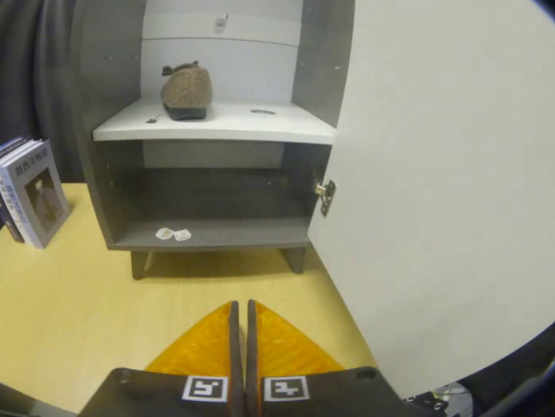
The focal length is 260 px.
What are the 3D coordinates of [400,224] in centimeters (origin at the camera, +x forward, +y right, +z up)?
(25.3, 12.8, -2.0)

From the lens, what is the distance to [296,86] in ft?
1.645

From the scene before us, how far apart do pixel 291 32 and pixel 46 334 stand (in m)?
0.835

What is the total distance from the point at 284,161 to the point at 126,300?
0.521 m

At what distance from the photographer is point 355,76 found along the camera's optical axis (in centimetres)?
29.2

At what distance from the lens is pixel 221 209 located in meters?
0.493

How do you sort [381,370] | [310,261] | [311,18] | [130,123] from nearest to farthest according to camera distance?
[381,370], [130,123], [311,18], [310,261]

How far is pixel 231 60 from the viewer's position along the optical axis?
17.95 inches

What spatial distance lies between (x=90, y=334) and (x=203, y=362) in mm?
403

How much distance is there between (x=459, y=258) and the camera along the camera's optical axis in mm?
178

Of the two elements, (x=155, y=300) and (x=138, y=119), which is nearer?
(x=138, y=119)

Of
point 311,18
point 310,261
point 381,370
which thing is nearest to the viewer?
point 381,370

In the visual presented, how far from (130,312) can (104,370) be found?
0.140m

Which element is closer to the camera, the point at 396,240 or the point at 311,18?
the point at 396,240

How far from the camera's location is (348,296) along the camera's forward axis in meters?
0.327

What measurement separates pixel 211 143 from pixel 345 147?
1.282 feet

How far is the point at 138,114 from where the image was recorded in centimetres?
34.5

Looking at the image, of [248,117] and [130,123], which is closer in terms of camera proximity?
[130,123]

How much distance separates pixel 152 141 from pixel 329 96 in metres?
0.432

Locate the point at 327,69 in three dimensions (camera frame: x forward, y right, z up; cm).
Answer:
(36.6, 8.9, 25.7)

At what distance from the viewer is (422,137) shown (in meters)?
0.213

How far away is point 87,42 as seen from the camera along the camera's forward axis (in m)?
0.186

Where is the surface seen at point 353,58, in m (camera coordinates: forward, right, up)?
(0.289, 0.109, 0.229)
